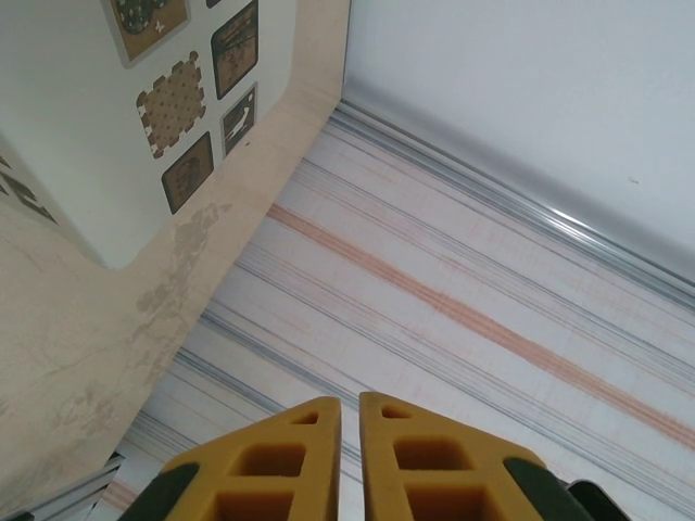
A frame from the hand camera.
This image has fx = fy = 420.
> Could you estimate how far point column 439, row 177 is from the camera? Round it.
The depth is 0.83 m.
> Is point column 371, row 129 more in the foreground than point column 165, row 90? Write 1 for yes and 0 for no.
0
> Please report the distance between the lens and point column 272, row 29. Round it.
Roughly 0.24 m from the viewpoint.
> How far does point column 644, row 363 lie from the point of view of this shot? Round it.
It's 0.77 m away.
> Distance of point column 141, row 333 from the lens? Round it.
About 0.49 m.
